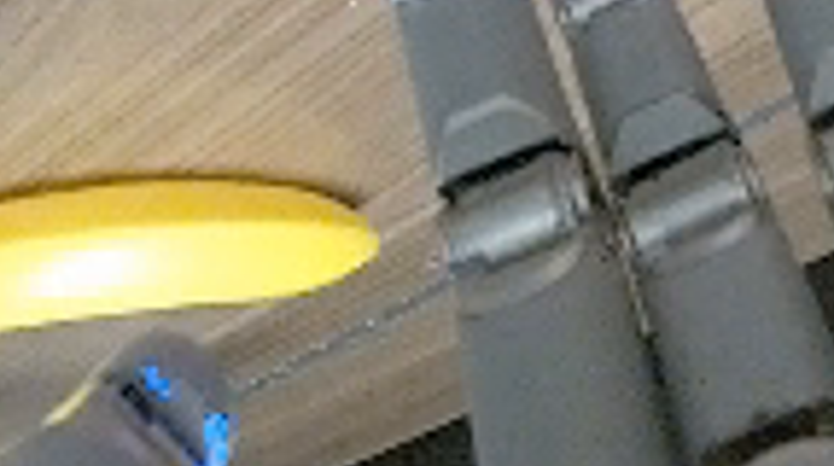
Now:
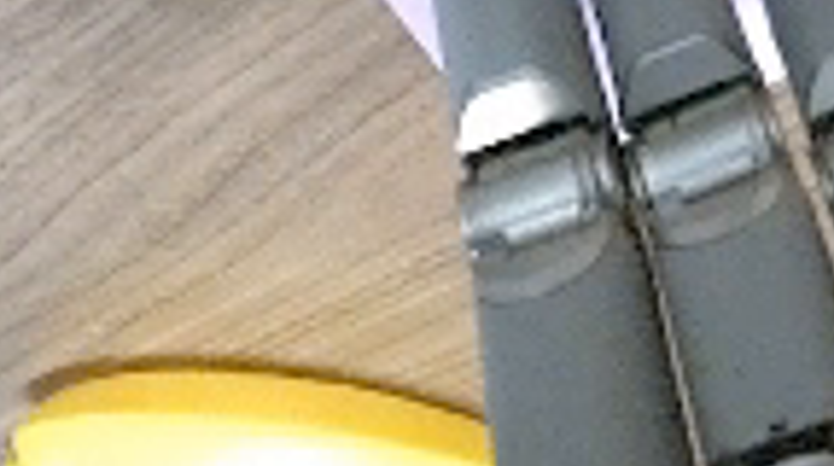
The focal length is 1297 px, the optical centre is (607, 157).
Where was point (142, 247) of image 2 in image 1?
out of view
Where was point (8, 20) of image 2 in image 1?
out of view
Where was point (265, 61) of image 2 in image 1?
out of view
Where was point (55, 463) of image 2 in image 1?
out of view
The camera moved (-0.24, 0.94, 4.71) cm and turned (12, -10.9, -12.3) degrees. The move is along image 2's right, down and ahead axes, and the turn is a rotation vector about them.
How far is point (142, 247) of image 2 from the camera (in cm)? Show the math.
Match in image 1: out of view, so can't triangulate
Depth by eye ≈ 29.1 cm
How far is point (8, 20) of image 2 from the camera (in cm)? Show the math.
Match in image 1: out of view, so can't triangulate
Depth by eye ≈ 22.4 cm
